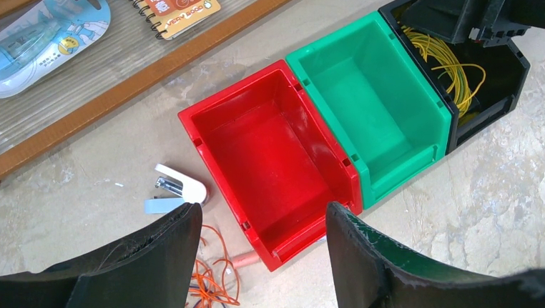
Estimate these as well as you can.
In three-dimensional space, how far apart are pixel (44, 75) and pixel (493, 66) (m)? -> 0.528m.
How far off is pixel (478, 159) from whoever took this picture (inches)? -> 15.5in.
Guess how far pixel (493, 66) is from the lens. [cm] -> 36.7cm.
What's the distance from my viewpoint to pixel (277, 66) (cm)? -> 30.9cm.
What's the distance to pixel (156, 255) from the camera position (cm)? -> 9.2cm.
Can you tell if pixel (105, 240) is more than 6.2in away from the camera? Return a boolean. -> True
